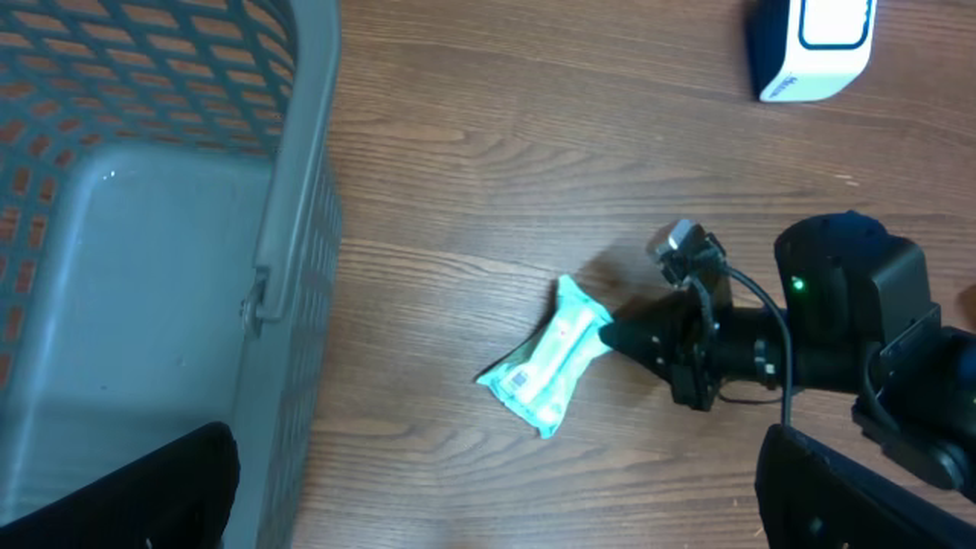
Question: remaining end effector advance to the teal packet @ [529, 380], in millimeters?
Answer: 287 mm

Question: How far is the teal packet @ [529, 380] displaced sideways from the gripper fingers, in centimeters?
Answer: Right: 3.5 cm

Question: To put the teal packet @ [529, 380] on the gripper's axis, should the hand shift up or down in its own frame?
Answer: Down

